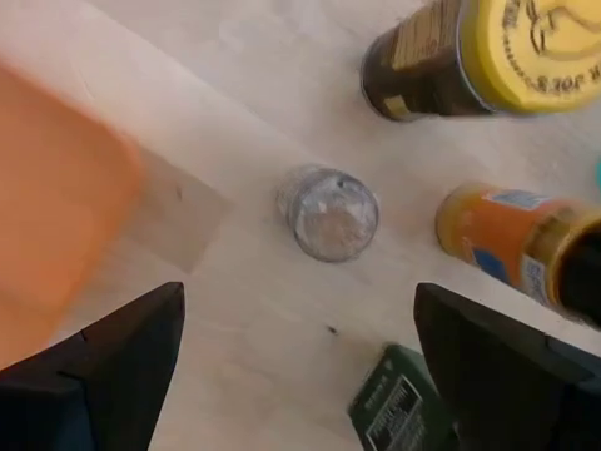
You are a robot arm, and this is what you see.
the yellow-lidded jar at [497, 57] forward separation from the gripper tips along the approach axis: 2.8 centimetres.
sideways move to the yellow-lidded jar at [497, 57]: 5.6 centimetres to the right.
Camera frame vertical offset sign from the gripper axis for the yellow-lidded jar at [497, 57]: Up.
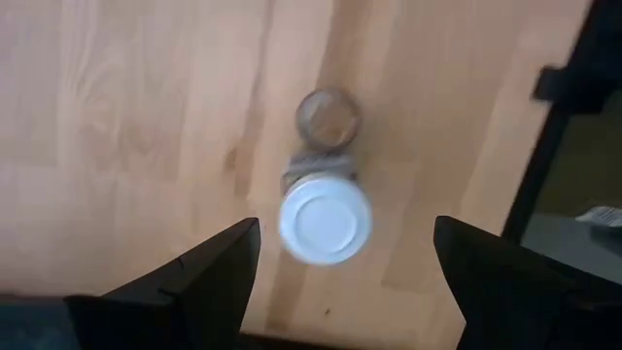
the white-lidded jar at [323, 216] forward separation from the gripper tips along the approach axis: 3.7 centimetres.
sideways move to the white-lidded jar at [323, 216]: 0.6 centimetres to the left.
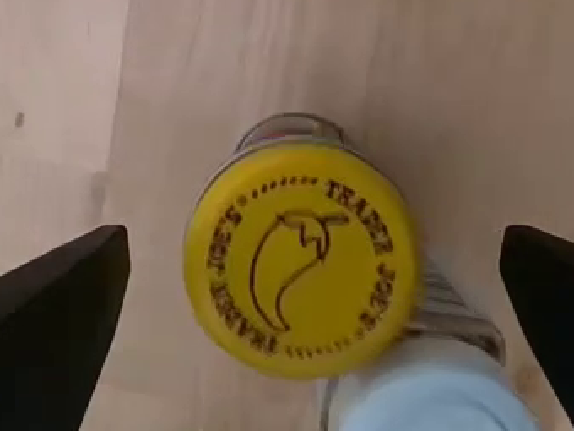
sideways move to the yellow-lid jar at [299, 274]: 0.3 centimetres to the left.
